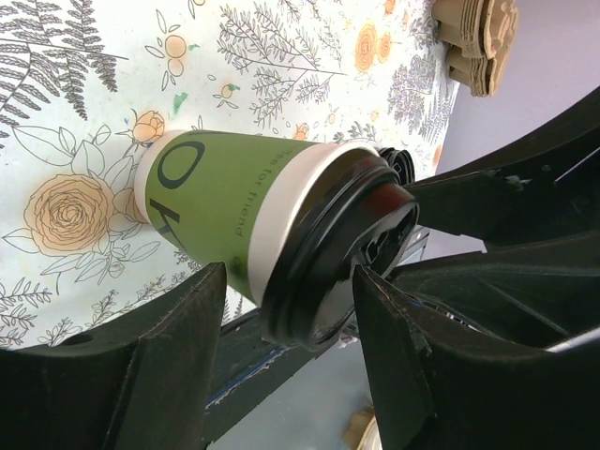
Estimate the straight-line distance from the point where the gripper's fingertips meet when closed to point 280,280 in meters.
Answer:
0.023

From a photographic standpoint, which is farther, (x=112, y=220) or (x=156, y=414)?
(x=112, y=220)

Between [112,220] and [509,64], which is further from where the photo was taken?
[509,64]

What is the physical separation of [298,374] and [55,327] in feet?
1.083

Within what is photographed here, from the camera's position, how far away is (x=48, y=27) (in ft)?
0.468

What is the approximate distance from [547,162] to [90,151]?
0.708 ft

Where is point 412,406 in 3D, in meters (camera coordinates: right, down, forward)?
(0.026, 0.038, 0.078)

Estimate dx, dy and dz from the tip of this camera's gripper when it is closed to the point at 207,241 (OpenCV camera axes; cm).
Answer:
(-3.3, -1.3, 0.1)

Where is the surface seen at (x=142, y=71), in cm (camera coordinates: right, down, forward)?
(-7.3, -7.7, 17.9)

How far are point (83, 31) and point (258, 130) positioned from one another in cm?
12.5

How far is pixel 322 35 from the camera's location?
282 millimetres

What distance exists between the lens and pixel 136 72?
6.94 inches

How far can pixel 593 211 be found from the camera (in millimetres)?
169

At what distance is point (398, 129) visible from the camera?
46.8cm

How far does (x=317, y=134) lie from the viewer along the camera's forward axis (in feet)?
1.054

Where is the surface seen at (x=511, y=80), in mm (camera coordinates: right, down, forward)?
(374, -254, 622)

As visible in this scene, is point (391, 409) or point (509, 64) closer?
point (391, 409)

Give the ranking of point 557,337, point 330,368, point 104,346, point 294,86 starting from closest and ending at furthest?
point 104,346
point 557,337
point 294,86
point 330,368

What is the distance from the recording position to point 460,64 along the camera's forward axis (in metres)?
0.515

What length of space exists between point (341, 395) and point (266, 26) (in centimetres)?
60.0

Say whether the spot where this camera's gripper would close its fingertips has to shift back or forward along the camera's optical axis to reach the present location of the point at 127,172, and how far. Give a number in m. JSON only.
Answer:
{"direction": "forward", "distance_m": 0.039}

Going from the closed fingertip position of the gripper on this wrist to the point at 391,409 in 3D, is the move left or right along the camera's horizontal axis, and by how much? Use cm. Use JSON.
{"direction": "right", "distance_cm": 2.7}

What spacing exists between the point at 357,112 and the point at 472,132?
410 millimetres

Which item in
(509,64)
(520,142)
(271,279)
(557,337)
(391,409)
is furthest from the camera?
(509,64)

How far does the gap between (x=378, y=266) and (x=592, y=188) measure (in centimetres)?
11.2

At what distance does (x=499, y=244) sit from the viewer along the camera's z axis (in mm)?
211

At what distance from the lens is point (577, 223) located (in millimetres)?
174
